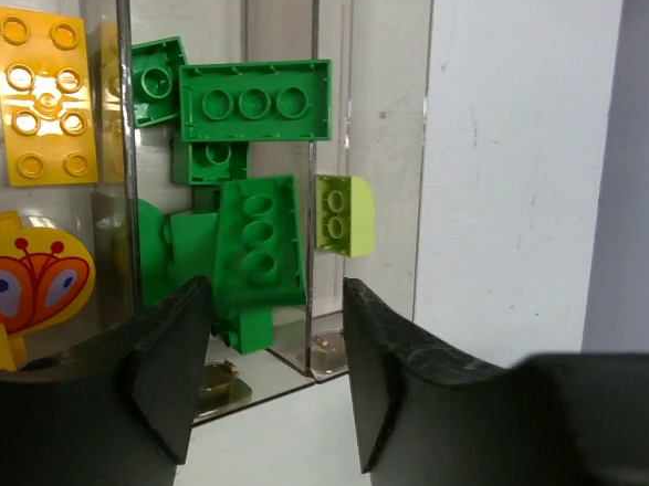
sideways move to the glossy bright green brick seen at (158, 57) = 5 cm to the left
TCP approach distance the lego brick seen at (40, 57) = 7 cm
gripper advance to level with the glossy bright green brick seen at (158, 57) = 10 cm
